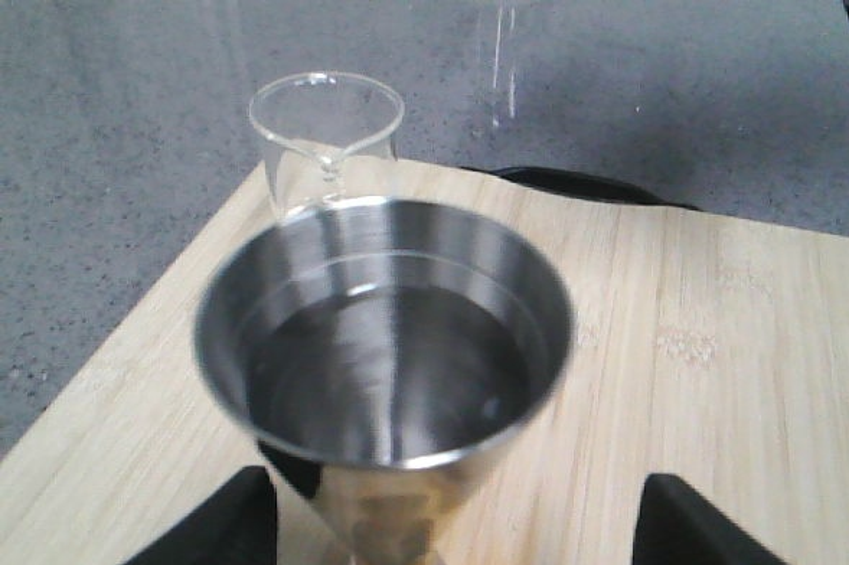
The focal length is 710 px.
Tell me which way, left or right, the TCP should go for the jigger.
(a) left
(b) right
a
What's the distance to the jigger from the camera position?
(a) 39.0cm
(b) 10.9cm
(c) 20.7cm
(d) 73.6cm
b
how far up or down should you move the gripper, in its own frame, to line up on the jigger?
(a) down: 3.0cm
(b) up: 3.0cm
b
